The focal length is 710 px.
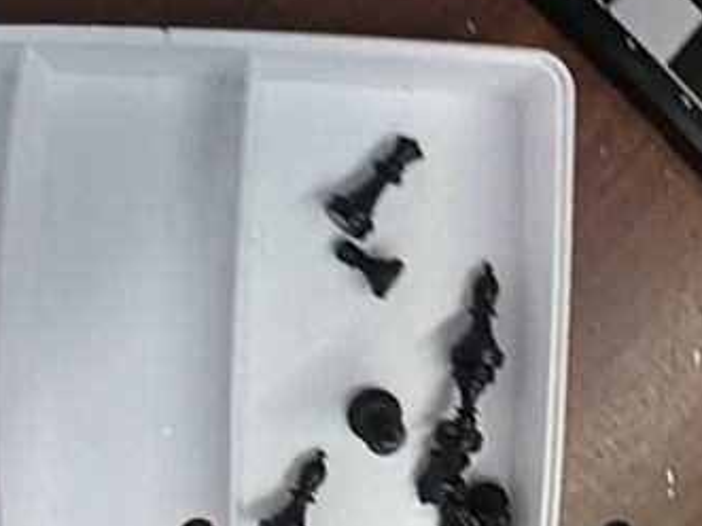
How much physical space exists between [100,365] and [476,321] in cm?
13.6

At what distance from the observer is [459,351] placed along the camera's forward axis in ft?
0.80

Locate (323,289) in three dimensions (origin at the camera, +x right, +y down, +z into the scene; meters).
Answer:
(-0.010, 0.009, 0.254)

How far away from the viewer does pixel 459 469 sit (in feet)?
0.80

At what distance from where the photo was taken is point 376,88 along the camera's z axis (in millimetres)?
257

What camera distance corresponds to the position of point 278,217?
0.831ft

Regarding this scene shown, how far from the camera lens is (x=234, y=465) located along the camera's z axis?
0.795 ft

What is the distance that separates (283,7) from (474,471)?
0.19 meters

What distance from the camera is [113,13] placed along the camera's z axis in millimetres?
255

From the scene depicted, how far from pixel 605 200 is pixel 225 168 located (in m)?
0.14

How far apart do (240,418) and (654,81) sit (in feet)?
0.65

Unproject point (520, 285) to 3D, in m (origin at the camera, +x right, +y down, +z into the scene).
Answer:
(0.062, 0.009, 0.256)

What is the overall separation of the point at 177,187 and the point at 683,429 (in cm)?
22.0

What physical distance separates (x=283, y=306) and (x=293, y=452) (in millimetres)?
53

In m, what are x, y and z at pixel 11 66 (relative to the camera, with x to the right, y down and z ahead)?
(-0.129, -0.071, 0.241)

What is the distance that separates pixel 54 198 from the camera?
0.817 feet

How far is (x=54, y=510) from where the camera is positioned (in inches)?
9.68

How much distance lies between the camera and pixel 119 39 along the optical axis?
21.4 cm
